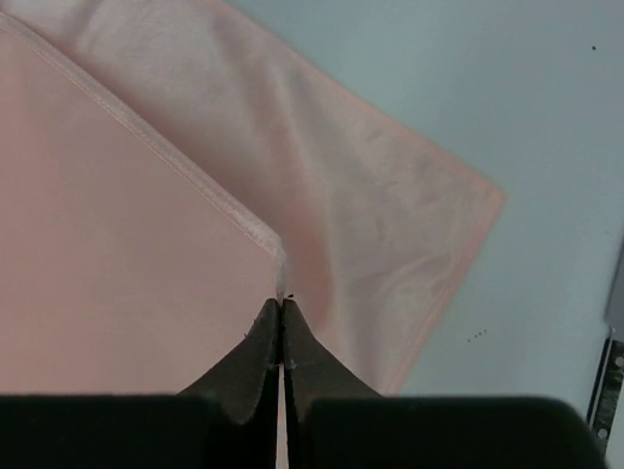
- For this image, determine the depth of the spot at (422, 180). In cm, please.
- 28.5 cm
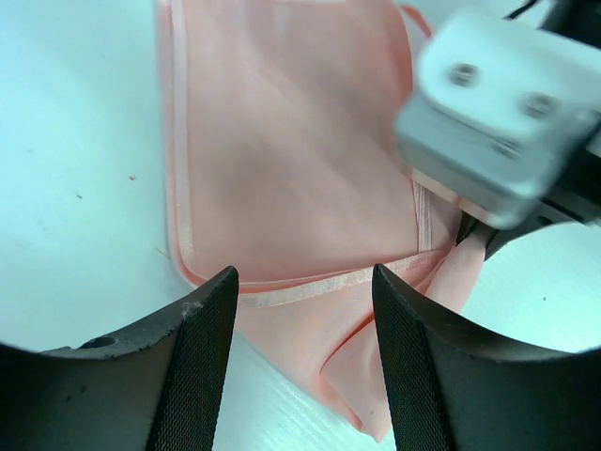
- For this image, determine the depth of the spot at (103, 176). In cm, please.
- 20.7 cm
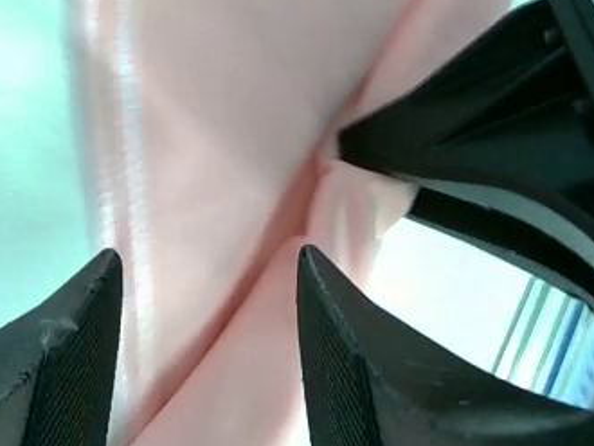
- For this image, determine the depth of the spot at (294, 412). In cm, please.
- 22.7 cm
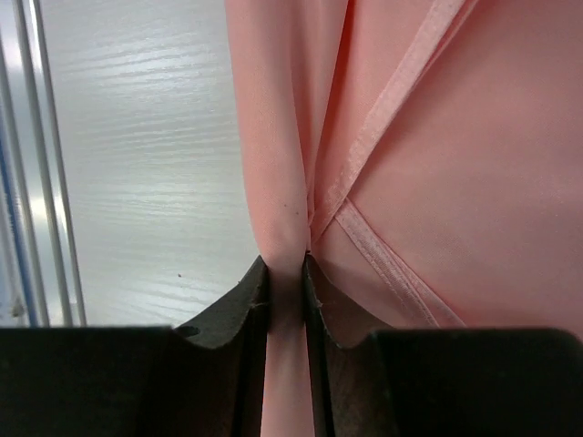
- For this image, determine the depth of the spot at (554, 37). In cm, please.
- 10.0 cm
